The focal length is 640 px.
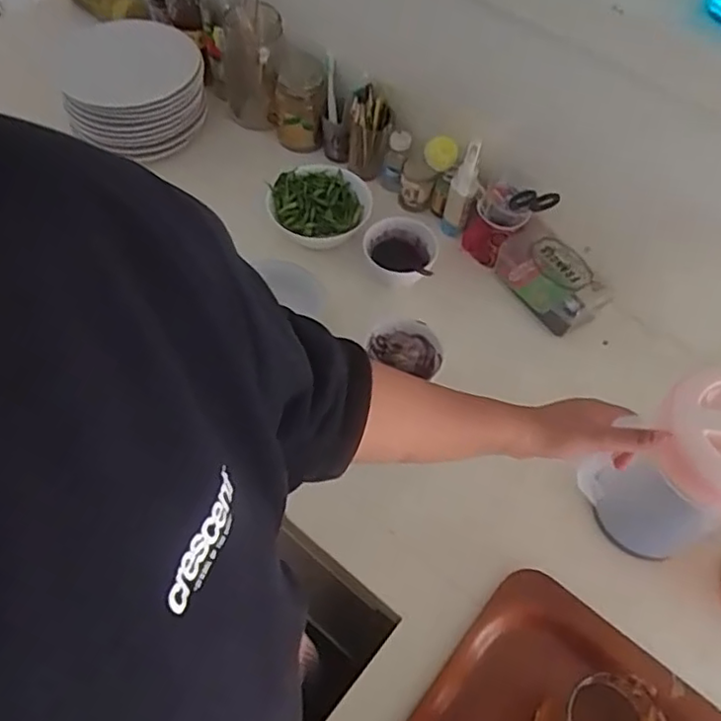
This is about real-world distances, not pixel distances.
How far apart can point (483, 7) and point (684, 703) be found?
2.517 feet

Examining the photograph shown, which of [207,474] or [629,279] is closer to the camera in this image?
[207,474]

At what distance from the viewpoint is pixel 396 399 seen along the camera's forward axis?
20.73 inches

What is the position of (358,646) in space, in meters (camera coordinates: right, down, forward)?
(-0.003, 0.299, 0.669)

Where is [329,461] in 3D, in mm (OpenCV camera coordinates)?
(-24, 78, 491)

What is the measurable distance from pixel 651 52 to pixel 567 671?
2.016 ft

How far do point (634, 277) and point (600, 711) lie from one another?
52.8 cm

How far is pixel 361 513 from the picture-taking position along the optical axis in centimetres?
72.6

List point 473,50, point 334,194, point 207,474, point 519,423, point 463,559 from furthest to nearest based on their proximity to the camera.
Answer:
point 334,194 → point 473,50 → point 463,559 → point 519,423 → point 207,474

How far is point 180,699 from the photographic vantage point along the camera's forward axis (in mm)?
239

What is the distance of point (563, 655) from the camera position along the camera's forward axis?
2.107 feet

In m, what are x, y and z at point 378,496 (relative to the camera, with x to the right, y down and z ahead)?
(0.021, 0.155, 0.731)

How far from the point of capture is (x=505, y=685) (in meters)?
0.635

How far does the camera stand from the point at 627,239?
82.3 centimetres

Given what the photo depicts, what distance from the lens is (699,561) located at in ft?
2.425

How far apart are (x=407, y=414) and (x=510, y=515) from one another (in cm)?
24.7

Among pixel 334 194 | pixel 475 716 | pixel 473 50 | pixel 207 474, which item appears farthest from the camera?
pixel 334 194

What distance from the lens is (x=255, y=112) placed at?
1028 mm

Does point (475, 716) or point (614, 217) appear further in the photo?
point (614, 217)

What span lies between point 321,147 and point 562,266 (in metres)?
0.434

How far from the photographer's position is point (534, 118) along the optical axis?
79.6 centimetres

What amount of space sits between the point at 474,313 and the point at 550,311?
119 mm

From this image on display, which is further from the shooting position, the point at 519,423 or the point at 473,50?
the point at 473,50
